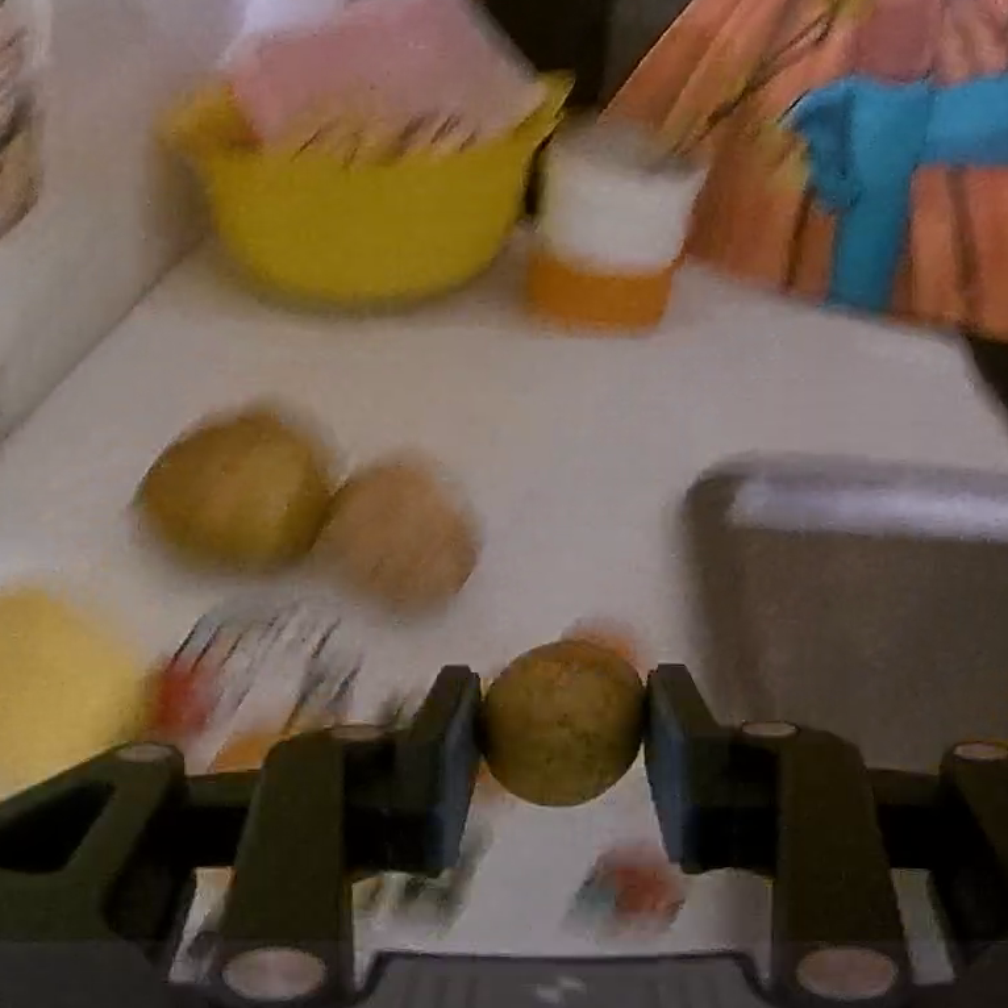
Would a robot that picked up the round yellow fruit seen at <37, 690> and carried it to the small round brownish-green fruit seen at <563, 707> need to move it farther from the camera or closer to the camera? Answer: Closer
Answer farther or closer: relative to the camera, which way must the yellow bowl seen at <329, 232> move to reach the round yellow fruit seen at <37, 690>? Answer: Closer
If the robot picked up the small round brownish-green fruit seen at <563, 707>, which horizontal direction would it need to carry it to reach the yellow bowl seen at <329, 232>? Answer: Left
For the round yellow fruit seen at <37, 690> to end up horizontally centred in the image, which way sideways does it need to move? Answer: Right
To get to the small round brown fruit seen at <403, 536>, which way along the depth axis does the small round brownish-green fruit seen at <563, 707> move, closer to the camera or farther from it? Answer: Farther
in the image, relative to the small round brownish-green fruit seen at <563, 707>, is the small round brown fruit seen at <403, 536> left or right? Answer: Left
